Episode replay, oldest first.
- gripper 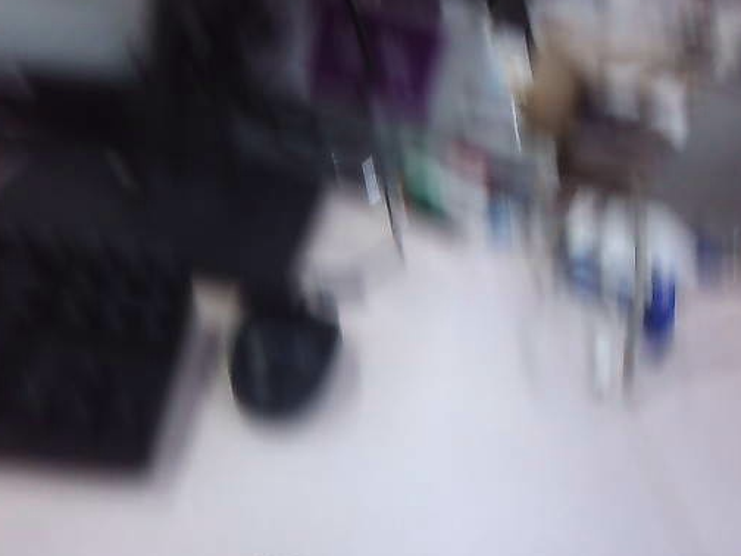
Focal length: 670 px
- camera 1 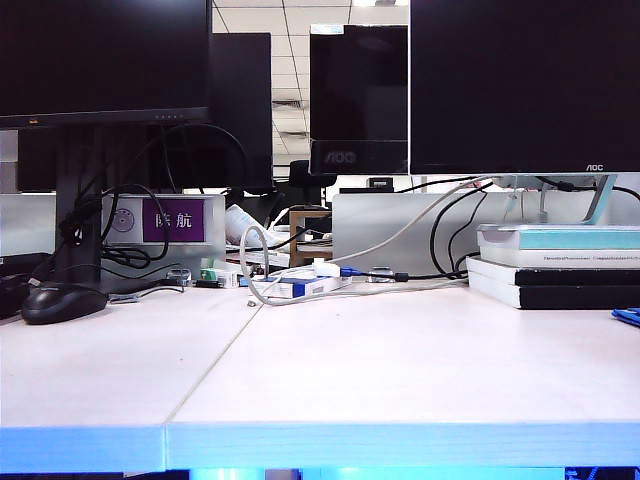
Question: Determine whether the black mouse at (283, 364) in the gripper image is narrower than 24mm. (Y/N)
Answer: N.

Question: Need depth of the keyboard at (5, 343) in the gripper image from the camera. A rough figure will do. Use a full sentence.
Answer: The camera depth at the keyboard at (5, 343) in the gripper image is 315mm.

